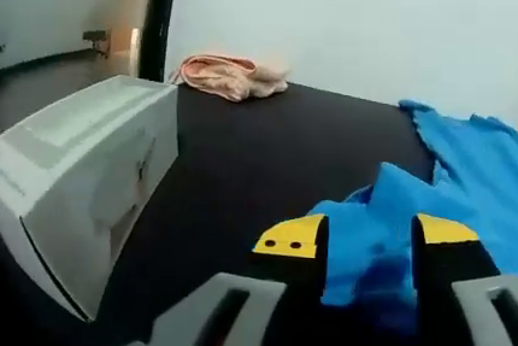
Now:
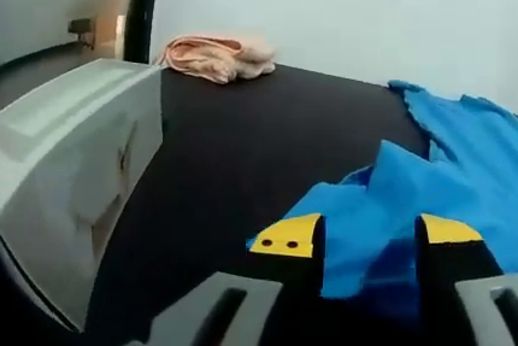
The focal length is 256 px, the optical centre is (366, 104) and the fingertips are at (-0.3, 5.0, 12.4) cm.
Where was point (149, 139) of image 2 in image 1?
[166, 152]
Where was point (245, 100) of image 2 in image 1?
[257, 118]
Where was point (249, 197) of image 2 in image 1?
[258, 212]
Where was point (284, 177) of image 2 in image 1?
[291, 195]
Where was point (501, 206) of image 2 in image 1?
[503, 227]
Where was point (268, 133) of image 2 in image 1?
[278, 151]
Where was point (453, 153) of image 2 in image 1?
[457, 174]
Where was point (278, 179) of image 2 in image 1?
[286, 196]
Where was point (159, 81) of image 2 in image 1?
[175, 99]
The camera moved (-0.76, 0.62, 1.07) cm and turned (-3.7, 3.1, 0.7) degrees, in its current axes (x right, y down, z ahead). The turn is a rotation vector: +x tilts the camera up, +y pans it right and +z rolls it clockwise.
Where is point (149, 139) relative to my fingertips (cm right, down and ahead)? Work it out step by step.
Same point in image 1: (166, 152)
Lens distortion: too large to triangulate
Depth ≈ 13.5 cm
Right of the camera ≈ -15.9 cm
Down from the camera ≈ 2.6 cm
From the fingertips = (right, down, depth) - fingertips = (-15.9, 2.6, 13.5) - (-0.3, 5.0, 12.4) = (-15.6, -2.4, 1.1) cm
Would the fingertips close on that exact spot? no
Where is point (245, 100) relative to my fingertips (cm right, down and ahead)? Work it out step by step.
Same point in image 1: (257, 118)
Lens distortion: small
With the camera's turn undone = (257, 118) rotated by (3.7, -3.1, -0.7) degrees = (241, 103)
Shift in x = 241 - 245 = -4 px, too small to triangulate
Depth ≈ 30.3 cm
Right of the camera ≈ -15.7 cm
Down from the camera ≈ -0.5 cm
From the fingertips = (right, down, depth) - fingertips = (-15.7, -0.5, 30.3) - (-0.3, 5.0, 12.4) = (-15.4, -5.5, 17.9) cm
Would the fingertips close on that exact spot? no
